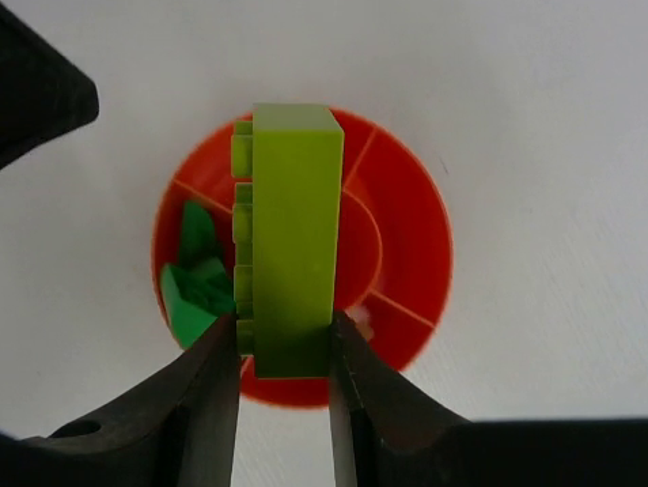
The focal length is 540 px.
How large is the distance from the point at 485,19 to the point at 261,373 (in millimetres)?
345

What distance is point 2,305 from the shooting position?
321 mm

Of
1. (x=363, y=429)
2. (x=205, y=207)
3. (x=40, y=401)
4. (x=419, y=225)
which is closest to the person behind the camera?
(x=363, y=429)

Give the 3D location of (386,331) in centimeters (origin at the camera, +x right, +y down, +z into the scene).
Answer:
(3.2, 4.5, 27.9)

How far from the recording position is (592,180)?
391 millimetres

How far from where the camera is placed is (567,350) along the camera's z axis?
0.376 metres

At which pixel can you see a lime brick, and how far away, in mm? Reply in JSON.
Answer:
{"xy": [294, 244], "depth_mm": 122}

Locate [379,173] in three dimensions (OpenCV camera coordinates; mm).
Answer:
(30, -38, 296)

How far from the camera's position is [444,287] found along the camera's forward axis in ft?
0.880

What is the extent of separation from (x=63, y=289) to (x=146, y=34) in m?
0.173

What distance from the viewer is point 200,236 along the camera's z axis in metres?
0.274

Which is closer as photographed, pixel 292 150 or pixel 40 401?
pixel 292 150

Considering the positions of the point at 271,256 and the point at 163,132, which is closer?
the point at 271,256

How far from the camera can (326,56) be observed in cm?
36.9

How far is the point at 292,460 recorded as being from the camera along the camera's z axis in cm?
34.0

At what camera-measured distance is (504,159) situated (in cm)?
38.2

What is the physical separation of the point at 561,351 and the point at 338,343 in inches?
12.17

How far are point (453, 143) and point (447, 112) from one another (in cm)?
2.2
